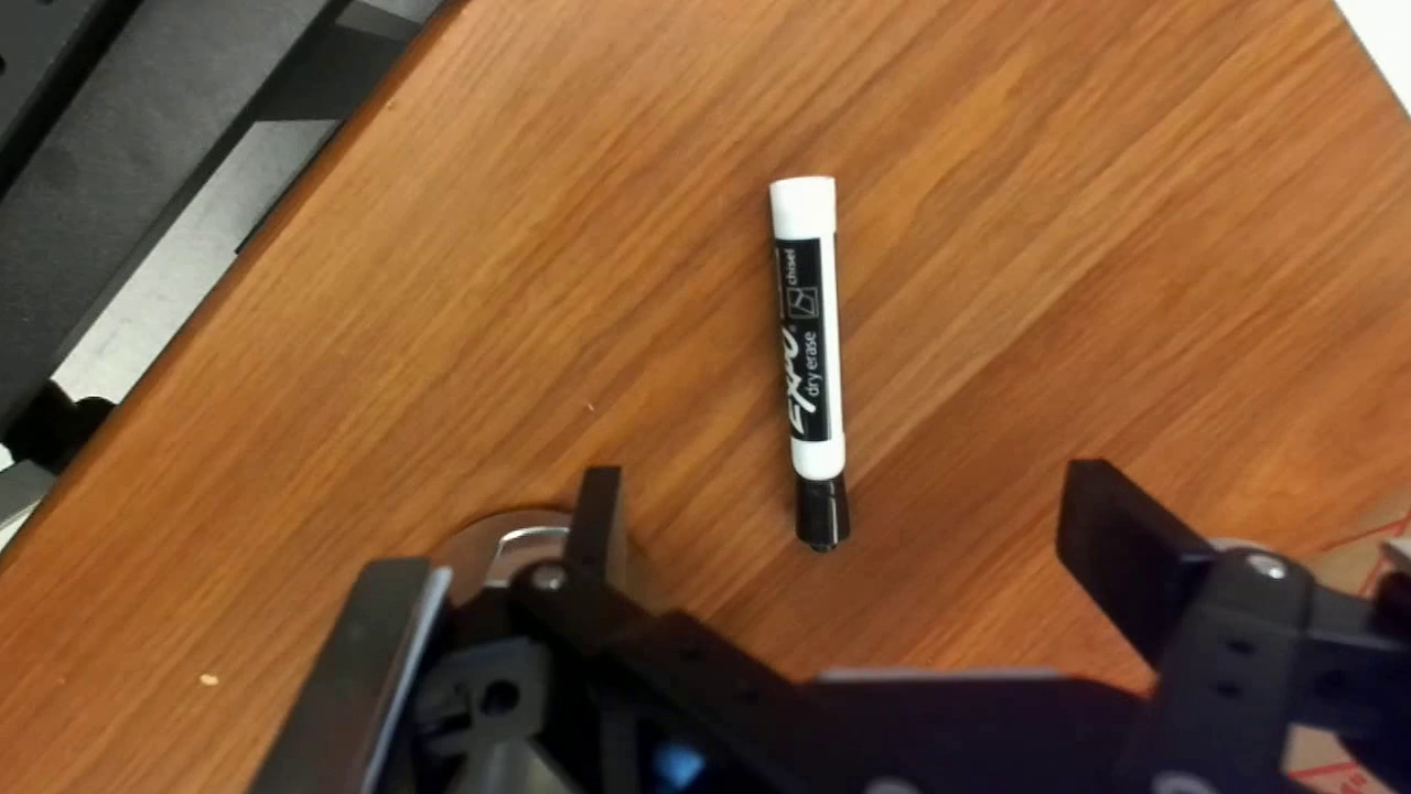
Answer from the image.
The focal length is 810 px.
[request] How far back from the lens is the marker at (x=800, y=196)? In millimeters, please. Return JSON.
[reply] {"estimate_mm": 233}
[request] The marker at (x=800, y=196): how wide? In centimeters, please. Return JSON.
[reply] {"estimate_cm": 1.7}
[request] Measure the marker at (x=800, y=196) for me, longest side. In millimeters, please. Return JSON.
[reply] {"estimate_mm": 121}
